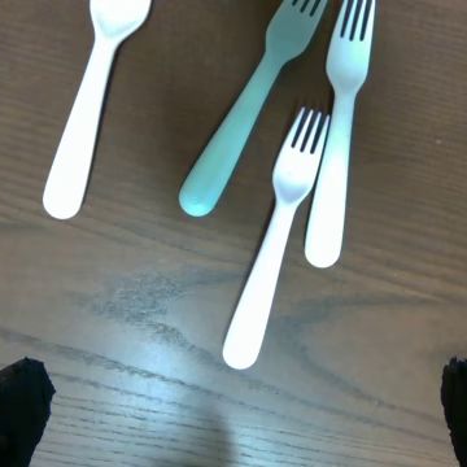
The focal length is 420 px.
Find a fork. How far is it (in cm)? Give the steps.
Location: (297, 162)
Edges: (238, 369), (312, 111)
Apparent span = sqrt((312 - 238)^2 + (369 - 111)^2) = 268 px
True span: about 16.5 cm
Distance from the camera = focal length * true span / apparent span = 420 * 16.5 / 268 = 25.9 cm
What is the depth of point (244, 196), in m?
0.257
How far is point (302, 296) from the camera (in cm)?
26.3
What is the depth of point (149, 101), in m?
0.251
